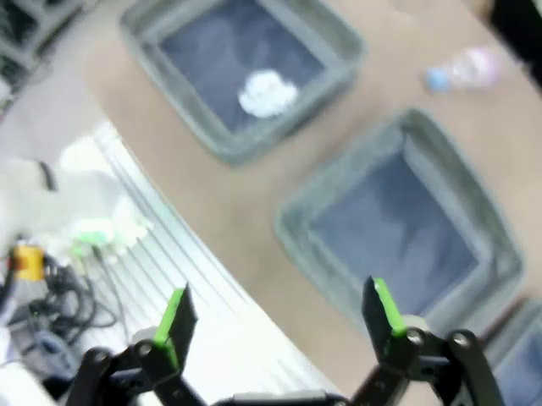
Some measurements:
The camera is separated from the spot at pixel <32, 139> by 137.9 cm.
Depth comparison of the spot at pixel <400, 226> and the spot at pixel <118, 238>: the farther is the spot at pixel <118, 238>.
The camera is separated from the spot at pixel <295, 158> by 39.7 cm.
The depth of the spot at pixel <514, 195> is 36.8 cm.
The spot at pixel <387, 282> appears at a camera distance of 37.8 cm.
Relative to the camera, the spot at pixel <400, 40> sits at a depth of 38.9 cm.
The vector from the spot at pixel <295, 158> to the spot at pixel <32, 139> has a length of 174.8 cm.
